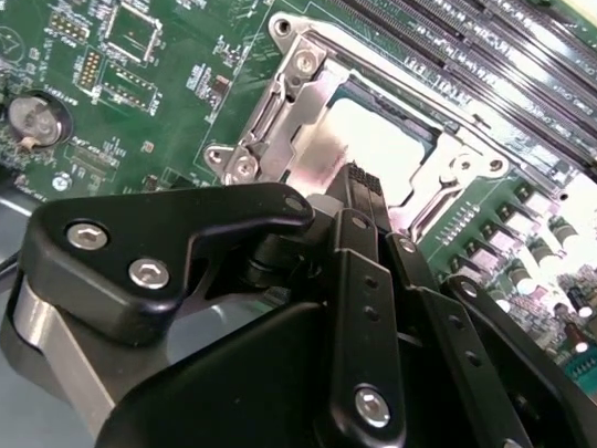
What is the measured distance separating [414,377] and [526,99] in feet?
0.375

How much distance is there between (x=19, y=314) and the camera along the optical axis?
0.078m

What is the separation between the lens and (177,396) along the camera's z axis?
0.198 ft

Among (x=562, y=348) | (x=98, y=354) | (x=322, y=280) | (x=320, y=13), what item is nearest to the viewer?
(x=98, y=354)

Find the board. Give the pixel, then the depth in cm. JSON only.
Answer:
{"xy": [96, 91], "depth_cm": 16.8}

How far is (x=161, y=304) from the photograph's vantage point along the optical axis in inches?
2.79

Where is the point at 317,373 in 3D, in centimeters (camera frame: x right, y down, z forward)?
(0.3, 2.5, 7.2)

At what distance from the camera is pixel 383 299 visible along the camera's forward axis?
90 millimetres

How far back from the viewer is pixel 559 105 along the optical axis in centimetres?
14.8

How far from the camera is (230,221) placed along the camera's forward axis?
0.097 m

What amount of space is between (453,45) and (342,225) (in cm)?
7.7

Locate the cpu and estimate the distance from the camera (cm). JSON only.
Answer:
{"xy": [390, 142], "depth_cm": 15.7}

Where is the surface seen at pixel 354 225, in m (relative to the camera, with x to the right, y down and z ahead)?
(0.015, 0.000, 0.119)

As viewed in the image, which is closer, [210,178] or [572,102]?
[572,102]

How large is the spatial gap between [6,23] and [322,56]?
11.5cm

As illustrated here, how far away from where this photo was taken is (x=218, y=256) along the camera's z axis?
100 mm

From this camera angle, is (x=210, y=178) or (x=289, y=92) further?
(x=210, y=178)

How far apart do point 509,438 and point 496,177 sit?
0.392 feet

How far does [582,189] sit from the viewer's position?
166 mm
